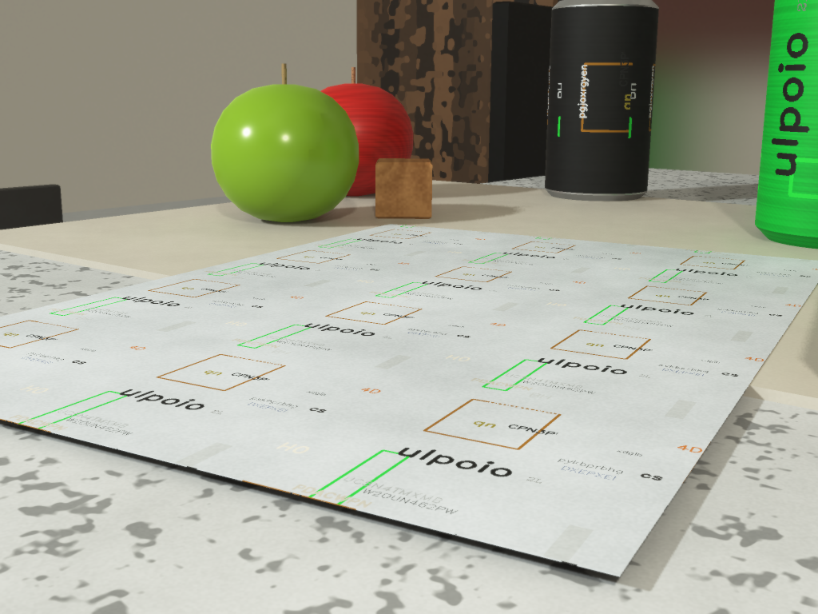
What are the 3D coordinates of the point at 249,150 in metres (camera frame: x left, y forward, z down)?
(0.076, 0.456, -0.075)

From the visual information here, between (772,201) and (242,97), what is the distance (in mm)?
257

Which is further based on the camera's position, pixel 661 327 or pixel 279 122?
pixel 279 122

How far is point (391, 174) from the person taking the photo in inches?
19.85

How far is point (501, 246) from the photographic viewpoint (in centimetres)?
42.2

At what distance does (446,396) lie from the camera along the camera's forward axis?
0.711ft

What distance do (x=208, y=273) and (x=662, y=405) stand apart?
0.651ft

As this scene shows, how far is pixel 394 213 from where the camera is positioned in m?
0.509

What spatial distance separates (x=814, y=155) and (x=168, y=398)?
12.41 inches

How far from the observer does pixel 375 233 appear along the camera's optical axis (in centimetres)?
45.6

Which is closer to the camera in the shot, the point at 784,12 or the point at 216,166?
the point at 784,12

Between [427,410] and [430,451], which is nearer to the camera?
[430,451]

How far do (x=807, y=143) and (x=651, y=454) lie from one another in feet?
0.920

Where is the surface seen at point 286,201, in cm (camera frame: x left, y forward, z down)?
(6.0, 46.6, -5.1)

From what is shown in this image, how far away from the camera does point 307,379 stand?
229mm

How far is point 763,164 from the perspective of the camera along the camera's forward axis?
0.441 metres

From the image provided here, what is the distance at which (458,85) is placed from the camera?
2.190m
